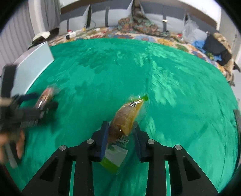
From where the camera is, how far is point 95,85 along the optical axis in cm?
20.0

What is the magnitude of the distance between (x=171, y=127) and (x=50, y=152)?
21.9 centimetres

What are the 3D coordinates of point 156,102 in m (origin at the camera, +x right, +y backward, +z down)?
(0.071, -0.167, 0.005)

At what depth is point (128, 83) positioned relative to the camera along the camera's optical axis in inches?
7.82

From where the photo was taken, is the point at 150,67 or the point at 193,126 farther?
the point at 150,67

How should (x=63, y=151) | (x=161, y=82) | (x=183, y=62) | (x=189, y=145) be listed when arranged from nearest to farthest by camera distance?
1. (x=63, y=151)
2. (x=189, y=145)
3. (x=161, y=82)
4. (x=183, y=62)

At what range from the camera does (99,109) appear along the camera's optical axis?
0.536ft

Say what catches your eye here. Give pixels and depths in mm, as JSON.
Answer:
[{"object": "sausage packet", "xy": [46, 96], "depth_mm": 151}]

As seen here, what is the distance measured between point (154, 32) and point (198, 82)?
0.71 metres

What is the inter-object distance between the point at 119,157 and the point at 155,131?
0.238ft

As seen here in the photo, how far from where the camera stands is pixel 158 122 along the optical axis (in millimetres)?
144

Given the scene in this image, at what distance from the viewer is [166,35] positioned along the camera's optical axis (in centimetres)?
61.9

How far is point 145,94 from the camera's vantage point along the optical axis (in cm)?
17.9

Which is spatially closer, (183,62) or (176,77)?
(176,77)

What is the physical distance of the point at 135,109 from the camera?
110mm

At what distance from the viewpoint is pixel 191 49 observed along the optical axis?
0.56 metres

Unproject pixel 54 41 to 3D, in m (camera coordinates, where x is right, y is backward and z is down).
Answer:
(-0.874, -0.844, -0.792)

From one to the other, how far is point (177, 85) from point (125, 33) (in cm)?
73.2
